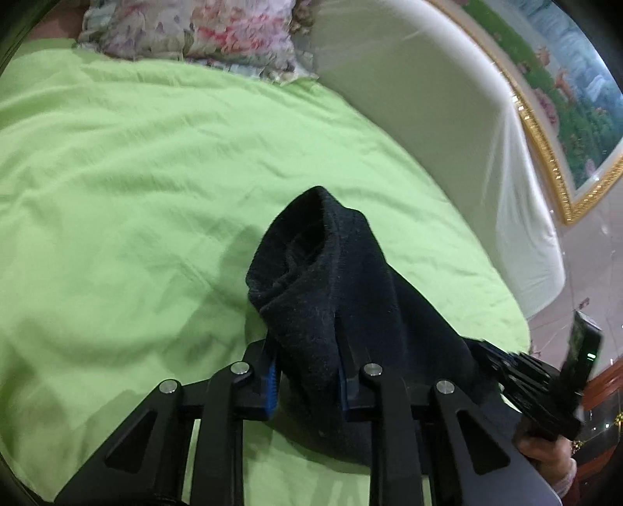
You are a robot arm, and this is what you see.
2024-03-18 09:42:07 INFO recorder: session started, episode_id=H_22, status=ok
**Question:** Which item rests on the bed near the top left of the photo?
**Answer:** A floral pillow

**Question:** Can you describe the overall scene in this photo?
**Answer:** A bed with a lime-green cover fills most of the view, with a floral pillow near the top and a white-covered shape along its side. Black grippers are in the foreground with a dark piece of fabric, and another black device is near a hand on the right. A gold-framed picture is visible in the upper right corner.

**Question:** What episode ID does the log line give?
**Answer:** The episode ID in the log line is H_22.

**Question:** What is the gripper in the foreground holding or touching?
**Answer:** A piece of dark fabric

**Question:** Compare point (287, 157) with point (154, 202): which one is closer to the camera? Tell me briefly.
**Answer:** It looks like point (154, 202) is nearer.

